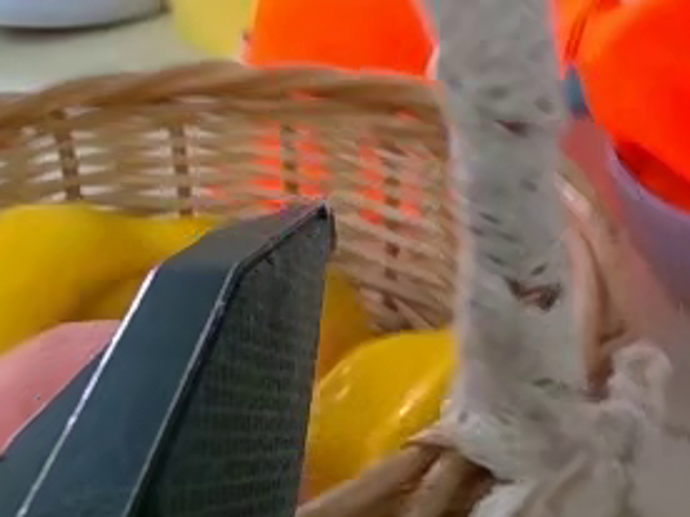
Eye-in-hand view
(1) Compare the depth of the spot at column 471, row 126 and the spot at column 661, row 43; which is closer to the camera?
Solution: spot at column 471, row 126
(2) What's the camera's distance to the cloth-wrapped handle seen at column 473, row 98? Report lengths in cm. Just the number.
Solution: 11.4
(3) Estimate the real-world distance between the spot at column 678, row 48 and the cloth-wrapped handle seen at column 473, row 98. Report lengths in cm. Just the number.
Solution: 21.2
